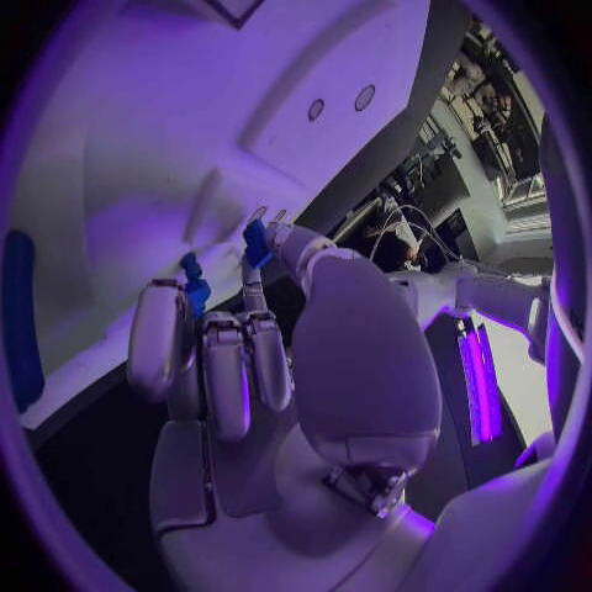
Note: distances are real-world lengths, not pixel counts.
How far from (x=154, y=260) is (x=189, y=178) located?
5.4 centimetres

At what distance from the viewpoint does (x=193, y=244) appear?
0.106 metres

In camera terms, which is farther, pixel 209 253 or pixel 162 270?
pixel 209 253

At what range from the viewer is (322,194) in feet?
0.755

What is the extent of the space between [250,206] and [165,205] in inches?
2.66

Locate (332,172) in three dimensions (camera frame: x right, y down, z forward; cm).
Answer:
(4.8, -11.5, 17.1)

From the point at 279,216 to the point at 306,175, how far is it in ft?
0.152

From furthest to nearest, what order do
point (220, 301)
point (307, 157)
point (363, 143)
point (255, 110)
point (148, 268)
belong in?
point (220, 301), point (363, 143), point (307, 157), point (148, 268), point (255, 110)

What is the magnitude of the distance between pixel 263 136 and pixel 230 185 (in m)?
0.032

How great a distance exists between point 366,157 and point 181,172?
271 mm

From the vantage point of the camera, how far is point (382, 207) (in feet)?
4.416

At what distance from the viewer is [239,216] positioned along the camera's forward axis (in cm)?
12.4

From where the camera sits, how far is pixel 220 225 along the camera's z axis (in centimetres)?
11.4

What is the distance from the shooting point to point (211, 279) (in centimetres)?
18.9

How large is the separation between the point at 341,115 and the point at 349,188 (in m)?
0.228

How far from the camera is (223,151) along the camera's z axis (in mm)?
71

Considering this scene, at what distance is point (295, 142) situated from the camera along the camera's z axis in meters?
0.095

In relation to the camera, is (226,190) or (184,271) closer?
(226,190)

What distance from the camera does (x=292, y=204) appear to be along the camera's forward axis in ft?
0.574

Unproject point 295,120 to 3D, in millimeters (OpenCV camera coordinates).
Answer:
(3, -83, 78)

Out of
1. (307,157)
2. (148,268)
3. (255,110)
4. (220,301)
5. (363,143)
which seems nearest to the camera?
(255,110)

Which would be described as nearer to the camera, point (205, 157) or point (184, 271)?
point (205, 157)

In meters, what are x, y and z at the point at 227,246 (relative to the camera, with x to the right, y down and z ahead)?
(-0.063, -0.040, 0.159)
